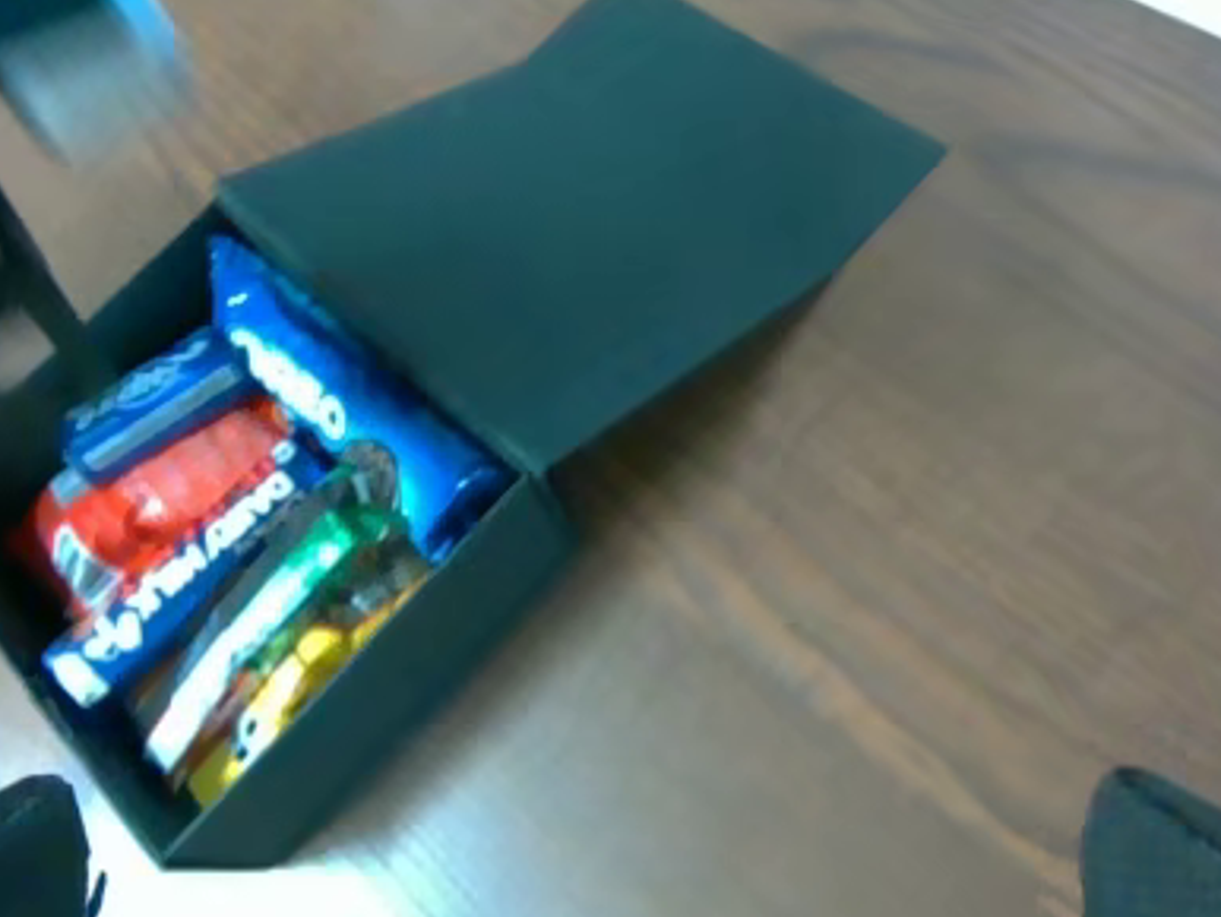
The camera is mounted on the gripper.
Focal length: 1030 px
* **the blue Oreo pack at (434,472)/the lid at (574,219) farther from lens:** lid
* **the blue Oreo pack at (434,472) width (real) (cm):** 3.6
